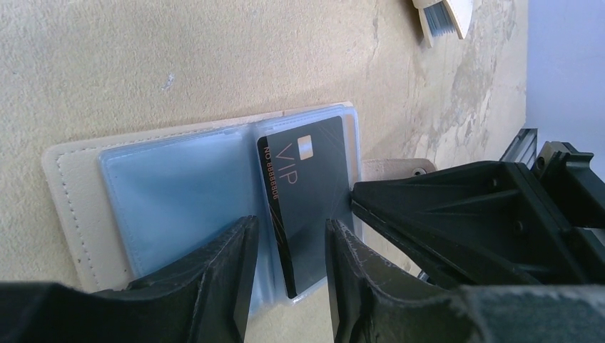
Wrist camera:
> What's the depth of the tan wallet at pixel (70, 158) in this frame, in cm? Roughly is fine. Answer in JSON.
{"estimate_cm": 10}
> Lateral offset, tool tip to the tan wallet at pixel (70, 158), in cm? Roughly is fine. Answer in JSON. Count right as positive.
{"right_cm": -7}
